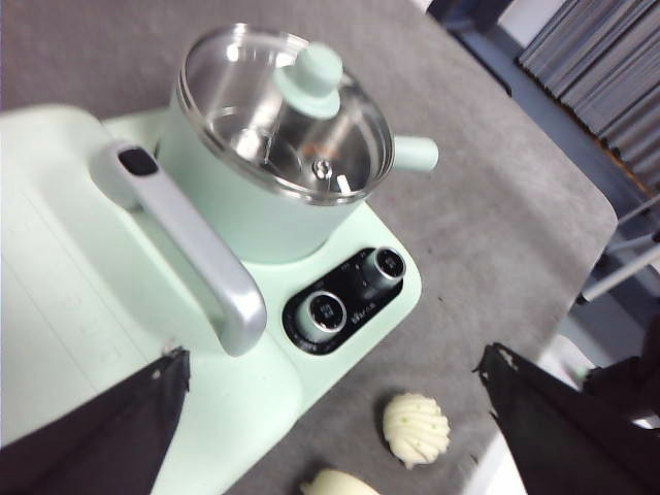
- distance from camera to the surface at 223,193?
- I'd estimate 11.7in.
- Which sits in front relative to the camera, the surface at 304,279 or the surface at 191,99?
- It looks like the surface at 191,99 is nearer.
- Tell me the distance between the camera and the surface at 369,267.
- 15.2in.
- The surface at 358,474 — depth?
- 14.2in.
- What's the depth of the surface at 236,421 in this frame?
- Close to 9.8in.
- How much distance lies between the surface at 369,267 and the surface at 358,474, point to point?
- Best guess: 6.3in.
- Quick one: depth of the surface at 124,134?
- Close to 13.9in.
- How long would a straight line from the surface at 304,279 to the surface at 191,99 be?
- 6.0in
